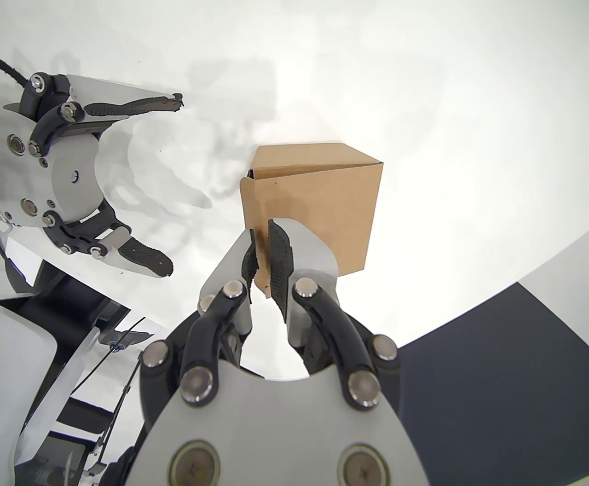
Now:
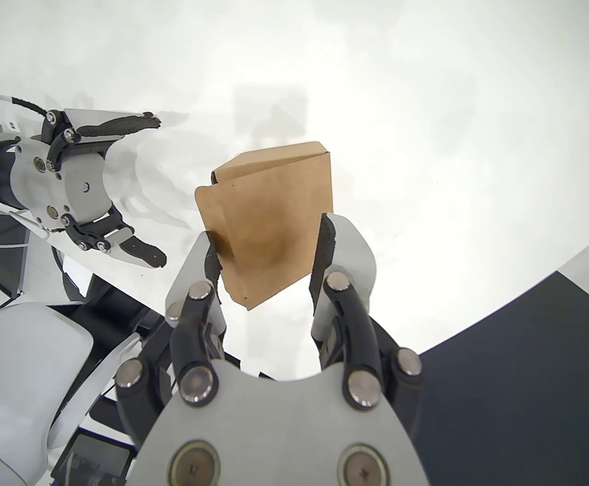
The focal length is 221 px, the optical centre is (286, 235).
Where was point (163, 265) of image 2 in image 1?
[170, 273]
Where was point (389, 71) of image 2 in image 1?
[423, 85]
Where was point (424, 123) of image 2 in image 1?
[445, 140]
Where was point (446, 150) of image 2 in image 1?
[457, 168]
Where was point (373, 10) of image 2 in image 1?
[420, 20]
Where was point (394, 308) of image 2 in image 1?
[385, 309]
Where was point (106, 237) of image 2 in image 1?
[100, 240]
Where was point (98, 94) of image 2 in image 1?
[88, 56]
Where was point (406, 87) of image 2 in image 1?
[435, 103]
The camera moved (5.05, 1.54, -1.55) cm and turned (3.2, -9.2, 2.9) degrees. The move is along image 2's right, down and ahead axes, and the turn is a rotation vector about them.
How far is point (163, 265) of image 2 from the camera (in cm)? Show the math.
Match in image 1: (170, 273)
Lens distortion: small
With the camera's turn undone = (170, 273) rotated by (-3.2, 9.2, -2.9) degrees = (213, 288)
Shift in x = 213 - 163 = 50 px
Pixels from centre = 213 - 286 = -73 px
Depth = (focal length × move right - pixels from centre × move ahead) / shift = (221 × 5.05 - (-73) × (-1.55)) / 50 = (1116.05 - 113.15) / 50 = 1002.9 / 50 = 20.1 cm
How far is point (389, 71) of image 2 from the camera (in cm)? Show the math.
Match in image 1: (423, 85)
Lens distortion: too large to triangulate
Estimated depth ≈ 18.0 cm
